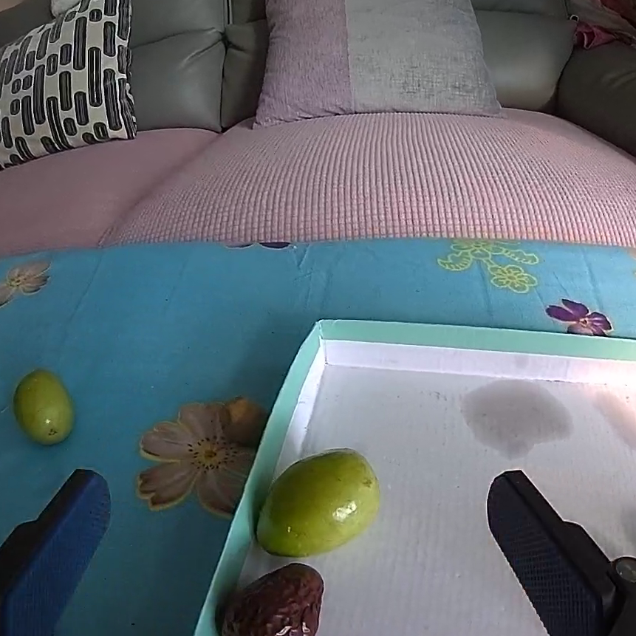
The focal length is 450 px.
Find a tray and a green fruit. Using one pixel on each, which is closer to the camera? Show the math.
Tray: at (520, 351), depth: about 22.5 cm
Green fruit: at (318, 502), depth: about 16.3 cm
Compare the depths: 16.3 < 22.5
Closer: green fruit
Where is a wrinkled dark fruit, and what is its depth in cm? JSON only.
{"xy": [273, 614], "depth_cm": 13.4}
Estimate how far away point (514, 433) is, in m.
0.207
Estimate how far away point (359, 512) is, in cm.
16.4
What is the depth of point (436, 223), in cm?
39.4
